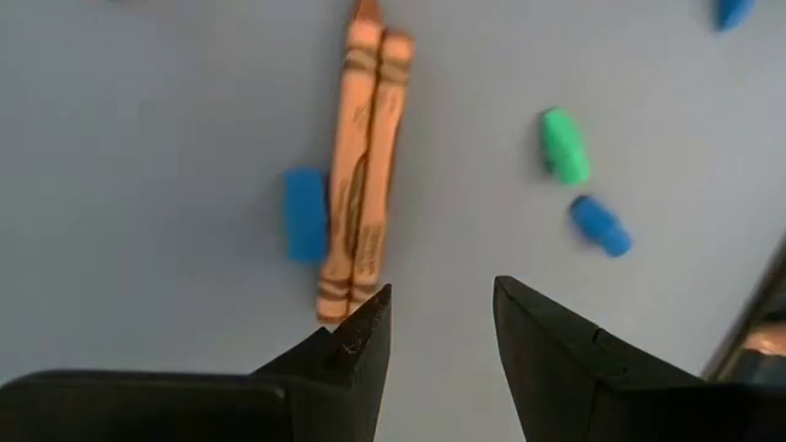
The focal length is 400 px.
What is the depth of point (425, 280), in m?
0.137
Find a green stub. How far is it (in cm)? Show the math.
Location: (564, 145)
Edge pixels: (552, 108), (571, 184)
Size in pixels = sqrt((571 - 552)^2 + (184 - 108)^2) = 78 px
True size ≈ 2.7 cm
Depth = focal length * true size / size in pixels = 400 * 2.7 / 78 = 13.8 cm
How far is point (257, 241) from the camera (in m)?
0.112
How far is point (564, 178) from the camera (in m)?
0.136
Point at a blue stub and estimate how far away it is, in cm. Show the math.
Location: (601, 226)
Edge pixels: (574, 200), (626, 252)
Size in pixels = sqrt((626 - 574)^2 + (252 - 200)^2) = 74 px
True size ≈ 2.8 cm
Depth = focal length * true size / size in pixels = 400 * 2.8 / 74 = 15.1 cm
